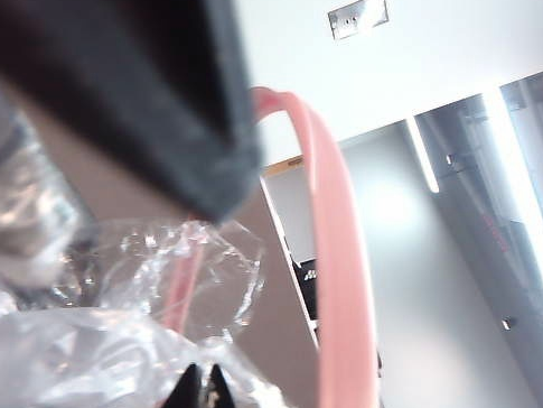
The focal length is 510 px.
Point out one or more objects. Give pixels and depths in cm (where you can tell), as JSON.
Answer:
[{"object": "blurred dark block", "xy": [109, 24], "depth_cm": 4.0}, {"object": "ring lid", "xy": [337, 283]}]

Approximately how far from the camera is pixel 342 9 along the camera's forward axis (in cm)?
194.3

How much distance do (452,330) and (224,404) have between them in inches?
238.05

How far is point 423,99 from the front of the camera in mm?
2303

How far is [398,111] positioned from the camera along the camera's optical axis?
7.651ft

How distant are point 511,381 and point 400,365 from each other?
1.142 metres

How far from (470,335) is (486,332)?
0.176 m

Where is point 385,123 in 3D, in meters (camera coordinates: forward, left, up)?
(2.368, -0.527, 0.371)

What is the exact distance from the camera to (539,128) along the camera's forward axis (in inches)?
163.33

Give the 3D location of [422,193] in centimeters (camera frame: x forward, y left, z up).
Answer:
(607.0, -176.9, 12.9)

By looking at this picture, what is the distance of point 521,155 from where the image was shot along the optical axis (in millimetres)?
4157

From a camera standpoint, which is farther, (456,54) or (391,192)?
(391,192)

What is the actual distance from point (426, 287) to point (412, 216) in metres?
0.804

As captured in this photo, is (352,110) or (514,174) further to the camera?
(514,174)

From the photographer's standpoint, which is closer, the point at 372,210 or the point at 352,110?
the point at 352,110

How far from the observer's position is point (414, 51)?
2.121 m

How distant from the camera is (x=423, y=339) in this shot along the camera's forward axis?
5.613 metres

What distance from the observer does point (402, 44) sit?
6.858ft
